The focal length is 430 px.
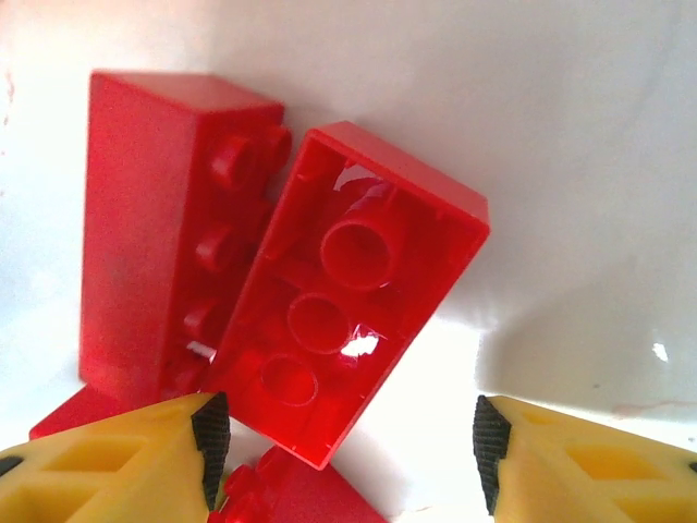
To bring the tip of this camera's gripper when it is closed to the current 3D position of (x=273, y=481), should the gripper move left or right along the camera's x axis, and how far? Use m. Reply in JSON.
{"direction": "left", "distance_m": 0.020}

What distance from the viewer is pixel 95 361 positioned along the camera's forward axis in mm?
88

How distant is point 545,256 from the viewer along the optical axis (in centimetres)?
8.6

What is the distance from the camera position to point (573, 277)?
0.09m

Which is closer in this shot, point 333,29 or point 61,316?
point 333,29

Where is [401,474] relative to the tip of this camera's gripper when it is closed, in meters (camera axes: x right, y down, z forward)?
(0.014, 0.025, 0.024)

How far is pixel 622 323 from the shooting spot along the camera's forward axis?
0.09 meters

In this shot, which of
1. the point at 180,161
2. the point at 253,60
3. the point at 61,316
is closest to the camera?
the point at 180,161

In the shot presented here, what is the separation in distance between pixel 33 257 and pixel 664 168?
0.16 metres

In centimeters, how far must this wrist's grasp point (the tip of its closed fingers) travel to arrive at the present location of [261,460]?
4.3

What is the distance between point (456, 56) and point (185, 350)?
0.253 feet

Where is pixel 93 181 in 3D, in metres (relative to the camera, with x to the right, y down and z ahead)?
(-0.043, -0.013, 0.071)

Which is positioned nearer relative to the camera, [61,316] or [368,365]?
[368,365]

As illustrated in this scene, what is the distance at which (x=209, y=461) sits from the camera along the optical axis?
8.3cm

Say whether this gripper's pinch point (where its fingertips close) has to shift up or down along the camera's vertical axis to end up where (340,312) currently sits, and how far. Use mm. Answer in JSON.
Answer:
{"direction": "up", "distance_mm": 24}

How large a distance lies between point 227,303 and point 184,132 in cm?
3.8

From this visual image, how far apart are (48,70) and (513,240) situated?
0.373ft

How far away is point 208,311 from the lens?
0.08 m

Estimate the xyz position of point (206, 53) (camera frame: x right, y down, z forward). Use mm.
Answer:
(-29, -44, 89)

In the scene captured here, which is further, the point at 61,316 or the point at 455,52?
the point at 61,316

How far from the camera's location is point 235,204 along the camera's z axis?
0.261 feet

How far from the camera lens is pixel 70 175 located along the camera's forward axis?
0.11m

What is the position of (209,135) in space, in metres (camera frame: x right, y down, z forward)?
(-0.021, -0.020, 0.067)

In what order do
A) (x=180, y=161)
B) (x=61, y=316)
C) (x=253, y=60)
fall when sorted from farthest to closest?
1. (x=61, y=316)
2. (x=253, y=60)
3. (x=180, y=161)

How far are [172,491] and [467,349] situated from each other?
0.215 feet

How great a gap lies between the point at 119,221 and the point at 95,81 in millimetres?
22

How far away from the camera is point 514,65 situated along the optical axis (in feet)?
0.25
